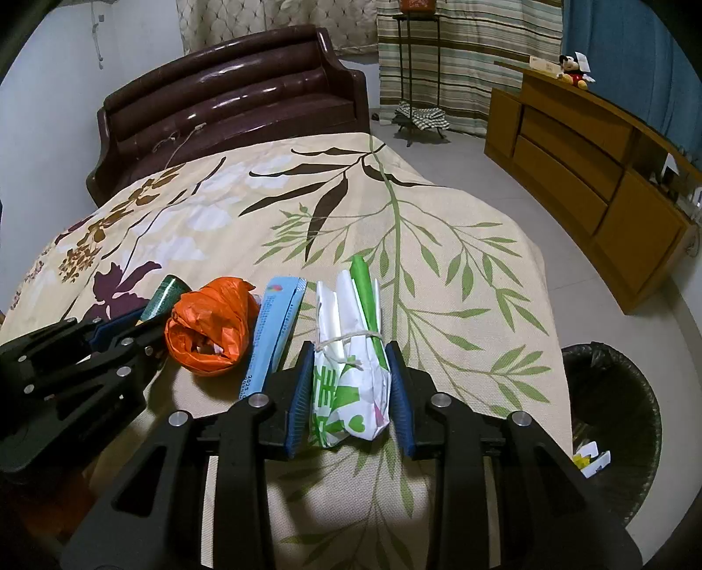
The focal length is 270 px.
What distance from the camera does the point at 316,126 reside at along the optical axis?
1.443 metres

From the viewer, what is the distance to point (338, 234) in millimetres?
185

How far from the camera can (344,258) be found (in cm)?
17.0

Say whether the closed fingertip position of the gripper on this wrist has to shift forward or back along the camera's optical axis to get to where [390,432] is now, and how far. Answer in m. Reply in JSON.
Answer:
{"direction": "back", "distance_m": 0.027}

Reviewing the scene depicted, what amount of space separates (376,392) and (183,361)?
0.084 meters

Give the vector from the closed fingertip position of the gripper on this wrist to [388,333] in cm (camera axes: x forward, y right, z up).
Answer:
(0.4, 1.7, 1.1)

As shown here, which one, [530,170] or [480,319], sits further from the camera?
[530,170]

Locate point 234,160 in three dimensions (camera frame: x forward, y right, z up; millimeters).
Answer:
(342, -172, 180)

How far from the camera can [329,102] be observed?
1457 millimetres

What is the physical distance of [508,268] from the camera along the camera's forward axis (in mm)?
150

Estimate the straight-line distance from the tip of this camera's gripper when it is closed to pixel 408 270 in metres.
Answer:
0.061

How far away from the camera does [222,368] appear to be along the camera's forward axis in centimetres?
10.3

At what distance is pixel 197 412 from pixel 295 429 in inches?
3.07

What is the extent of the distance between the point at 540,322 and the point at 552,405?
4.8 centimetres

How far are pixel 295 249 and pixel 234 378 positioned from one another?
3.64 inches

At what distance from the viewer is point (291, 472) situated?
9.3 centimetres

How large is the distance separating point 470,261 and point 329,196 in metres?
0.131

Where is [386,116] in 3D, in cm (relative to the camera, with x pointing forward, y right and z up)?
(191.0, 28.5, 136.3)

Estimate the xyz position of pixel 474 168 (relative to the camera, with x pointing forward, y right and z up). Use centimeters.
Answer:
(140.3, 73.4, 68.9)

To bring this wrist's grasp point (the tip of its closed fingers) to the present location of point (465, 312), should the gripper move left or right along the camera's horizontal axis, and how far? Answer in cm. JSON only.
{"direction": "right", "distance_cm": 5.9}

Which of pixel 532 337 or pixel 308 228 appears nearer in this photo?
pixel 532 337

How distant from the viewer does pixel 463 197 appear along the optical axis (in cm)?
20.4

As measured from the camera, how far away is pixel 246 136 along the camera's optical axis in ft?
4.231

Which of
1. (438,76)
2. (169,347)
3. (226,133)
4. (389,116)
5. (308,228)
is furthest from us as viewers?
(389,116)

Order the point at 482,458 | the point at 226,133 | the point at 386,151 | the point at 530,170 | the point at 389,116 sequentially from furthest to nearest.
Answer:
the point at 389,116 → the point at 226,133 → the point at 530,170 → the point at 386,151 → the point at 482,458

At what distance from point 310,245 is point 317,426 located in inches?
4.70
